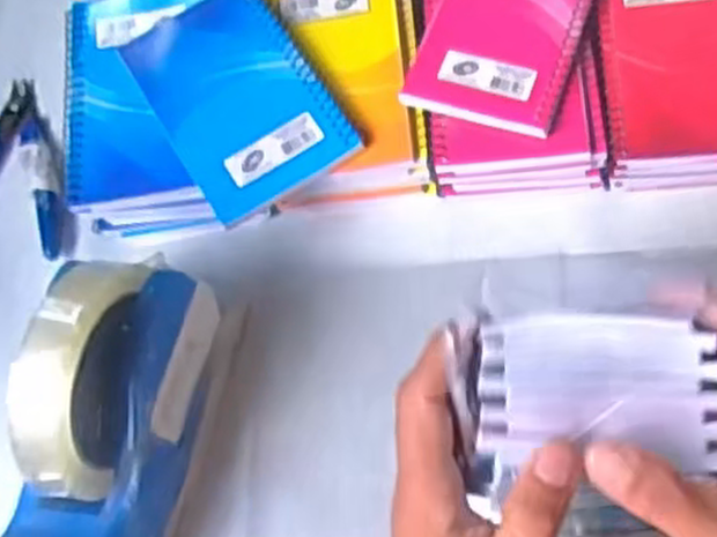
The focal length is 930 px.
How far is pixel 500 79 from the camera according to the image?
478mm

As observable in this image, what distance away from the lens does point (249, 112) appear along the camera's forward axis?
0.500m

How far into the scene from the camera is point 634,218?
49.1 cm

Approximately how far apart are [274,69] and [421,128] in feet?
0.278

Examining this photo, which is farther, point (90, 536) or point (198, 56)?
point (198, 56)

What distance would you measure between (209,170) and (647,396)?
0.261 meters

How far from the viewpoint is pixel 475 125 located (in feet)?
1.552

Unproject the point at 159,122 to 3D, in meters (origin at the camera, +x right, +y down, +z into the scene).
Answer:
(-0.102, -0.077, 0.513)

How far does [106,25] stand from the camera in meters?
0.547

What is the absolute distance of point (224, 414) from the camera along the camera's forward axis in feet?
1.628

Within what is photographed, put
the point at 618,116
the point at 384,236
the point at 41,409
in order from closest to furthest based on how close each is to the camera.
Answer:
the point at 41,409, the point at 618,116, the point at 384,236

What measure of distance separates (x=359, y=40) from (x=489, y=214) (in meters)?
0.119

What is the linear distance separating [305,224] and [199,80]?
95 mm

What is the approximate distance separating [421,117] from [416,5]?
71 millimetres

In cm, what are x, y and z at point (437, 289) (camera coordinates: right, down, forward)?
(4.3, 1.1, 49.8)

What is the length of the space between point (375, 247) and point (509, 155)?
91mm

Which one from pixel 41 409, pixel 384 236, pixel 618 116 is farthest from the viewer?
pixel 384 236

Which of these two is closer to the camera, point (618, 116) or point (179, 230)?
point (618, 116)

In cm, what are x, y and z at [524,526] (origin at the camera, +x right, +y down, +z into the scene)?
(5.5, 8.6, 30.8)

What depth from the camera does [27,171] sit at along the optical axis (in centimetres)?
56.9

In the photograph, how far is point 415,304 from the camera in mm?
498

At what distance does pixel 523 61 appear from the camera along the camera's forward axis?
0.479 meters

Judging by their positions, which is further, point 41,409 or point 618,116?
point 618,116
